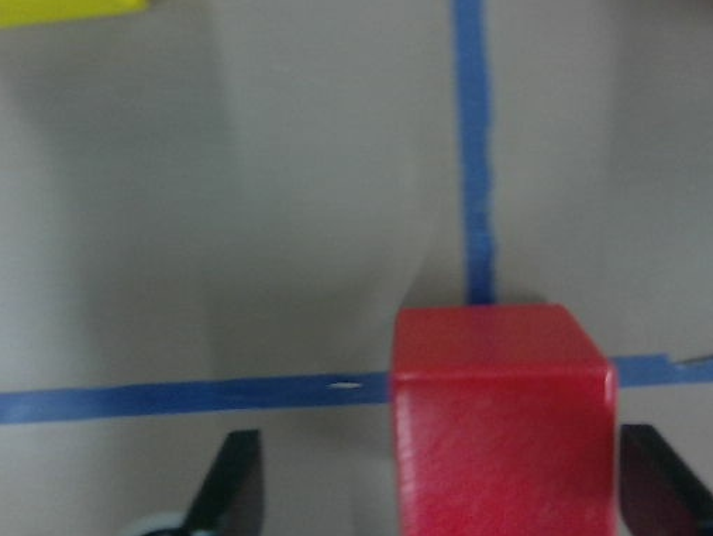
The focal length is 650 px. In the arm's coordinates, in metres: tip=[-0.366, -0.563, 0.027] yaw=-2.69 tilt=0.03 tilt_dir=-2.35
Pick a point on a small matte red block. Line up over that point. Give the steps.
Small matte red block: at (505, 391)
Where the gripper would land: (436, 448)
Gap right in the picture ≈ 0.014 m
Gap up in the picture ≈ 0.020 m
Picture right, in the arm's axes = (cos(yaw), sin(yaw)) = (cos(-2.69), sin(-2.69)) = (-0.900, -0.436)
Picture up, in the arm's axes = (-sin(yaw), cos(yaw)) = (0.436, -0.900)
Move = gap right × picture right + gap up × picture up = 0.014 × (-0.900, -0.436) + 0.020 × (0.436, -0.900) = (-0.004, -0.024) m
Target = tip + move = (-0.366, -0.563) + (-0.004, -0.024) = (-0.370, -0.587) m
Distance to move = √((-0.004)² + (-0.024)²) = 0.024 m
Lined up already (within 0.02 m)? 0.024 ≥ 0.02, so no
